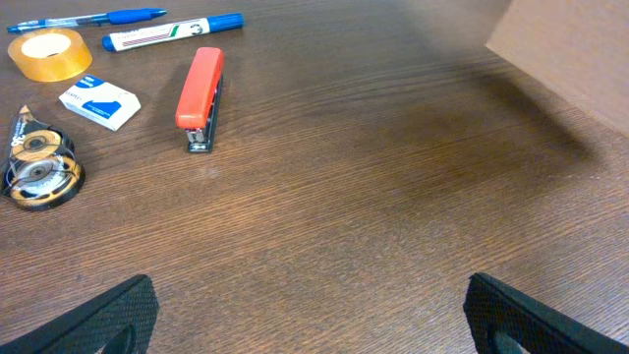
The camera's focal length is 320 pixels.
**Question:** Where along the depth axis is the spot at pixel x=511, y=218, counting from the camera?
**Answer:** Its depth is about 24.2cm.

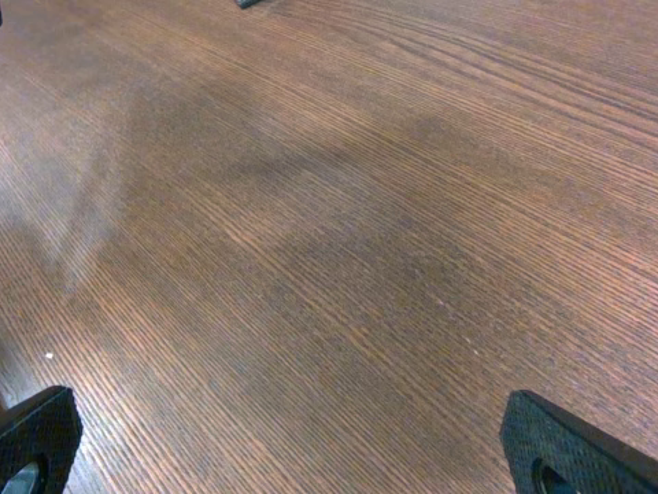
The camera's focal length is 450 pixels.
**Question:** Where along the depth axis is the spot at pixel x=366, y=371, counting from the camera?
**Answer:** Its depth is about 19.5cm.

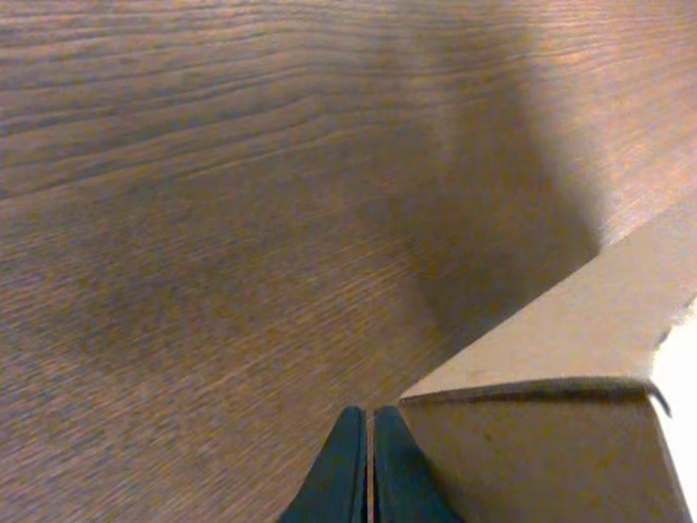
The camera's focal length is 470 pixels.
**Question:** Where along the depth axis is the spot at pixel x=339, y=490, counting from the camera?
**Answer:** Its depth is about 6.2cm.

